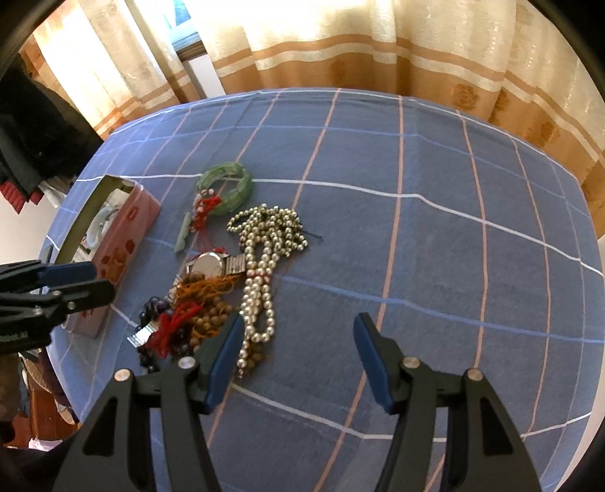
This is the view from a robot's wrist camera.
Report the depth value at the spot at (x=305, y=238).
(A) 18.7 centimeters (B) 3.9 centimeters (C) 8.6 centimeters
(A)
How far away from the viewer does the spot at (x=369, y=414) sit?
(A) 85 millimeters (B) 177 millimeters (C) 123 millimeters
(C)
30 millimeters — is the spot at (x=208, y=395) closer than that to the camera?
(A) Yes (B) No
(B)
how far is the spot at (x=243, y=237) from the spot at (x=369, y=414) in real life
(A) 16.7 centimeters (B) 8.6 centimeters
(A)
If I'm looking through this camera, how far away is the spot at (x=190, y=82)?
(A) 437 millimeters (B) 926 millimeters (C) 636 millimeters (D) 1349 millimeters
(C)
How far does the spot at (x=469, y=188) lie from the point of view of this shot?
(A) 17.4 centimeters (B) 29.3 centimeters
(A)
